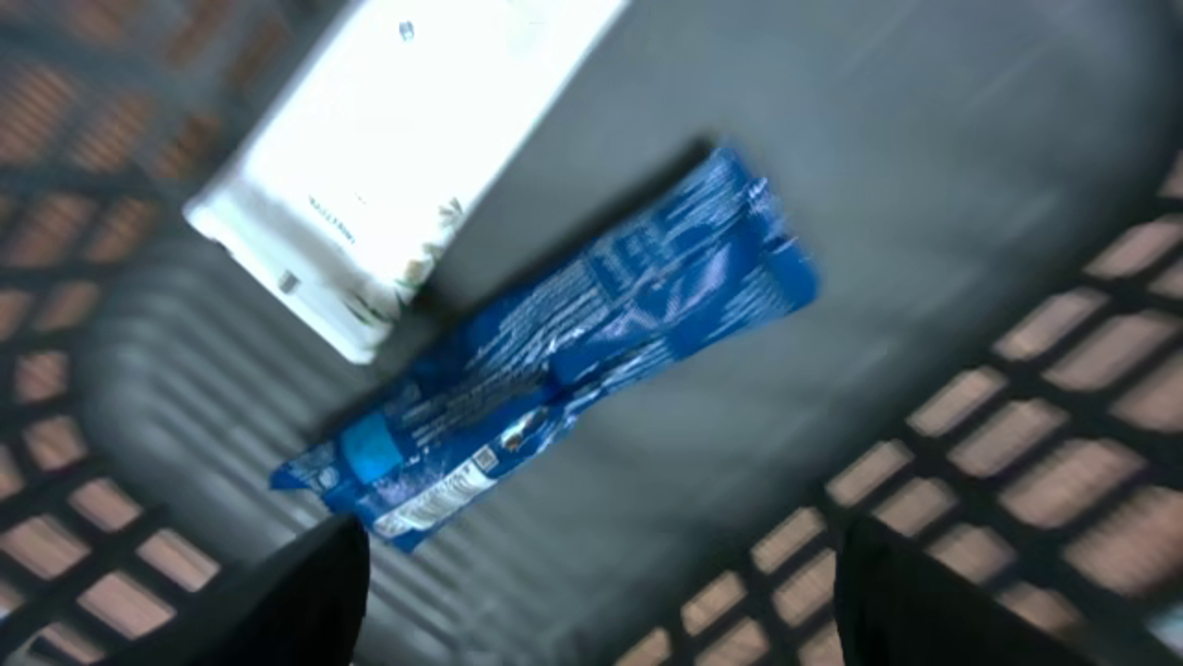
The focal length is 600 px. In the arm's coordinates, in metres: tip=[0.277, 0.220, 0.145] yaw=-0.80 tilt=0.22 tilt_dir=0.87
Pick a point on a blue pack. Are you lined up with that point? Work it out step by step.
Blue pack: at (695, 271)
Where the gripper would land: (598, 363)
Gap right in the picture ≈ 0.030 m
Gap up in the picture ≈ 0.031 m
Picture right, in the arm's axes = (cos(yaw), sin(yaw)) = (cos(-0.80), sin(-0.80)) = (0.697, -0.717)
Picture up, in the arm's axes = (-sin(yaw), cos(yaw)) = (0.717, 0.697)
Move = gap right · picture right + gap up · picture up = 0.030 · (0.697, -0.717) + 0.031 · (0.717, 0.697) = (0.043, 0.000) m
Target = tip + move = (0.277, 0.220) + (0.043, 0.000) = (0.320, 0.220) m
Distance to move = √(0.043² + 0.000²) = 0.043 m
Lined up (within 0.02 m)? 0.043 ≥ 0.02, so no
